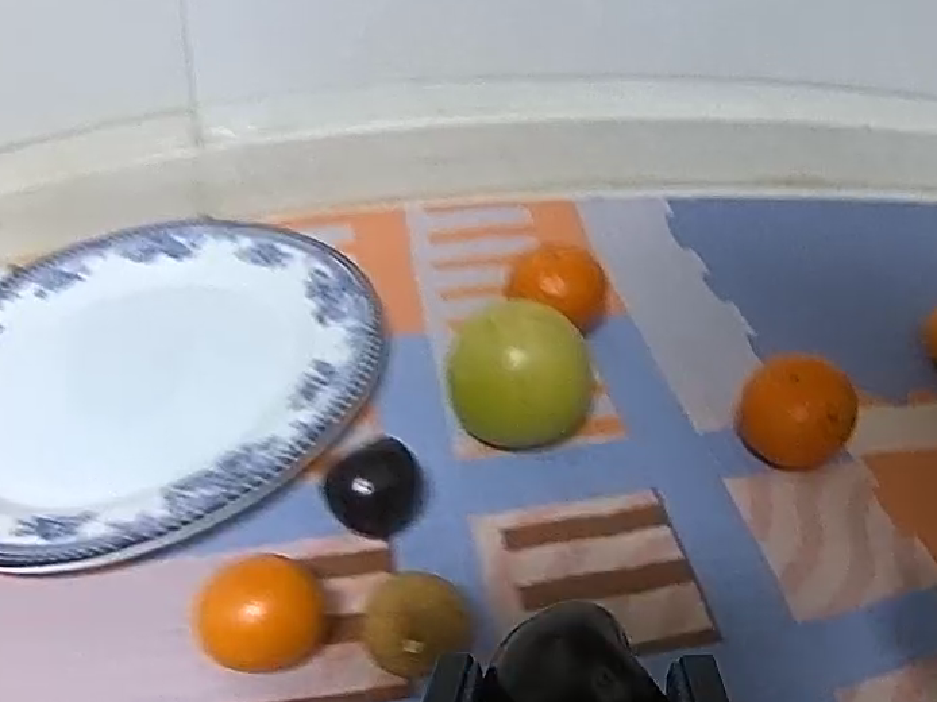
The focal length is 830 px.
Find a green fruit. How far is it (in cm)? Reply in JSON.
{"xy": [519, 363], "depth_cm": 25.9}
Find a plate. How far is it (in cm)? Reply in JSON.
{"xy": [145, 382], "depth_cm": 29.0}
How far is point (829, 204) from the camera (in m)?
0.444
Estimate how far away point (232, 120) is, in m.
0.375
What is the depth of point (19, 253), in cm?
36.4
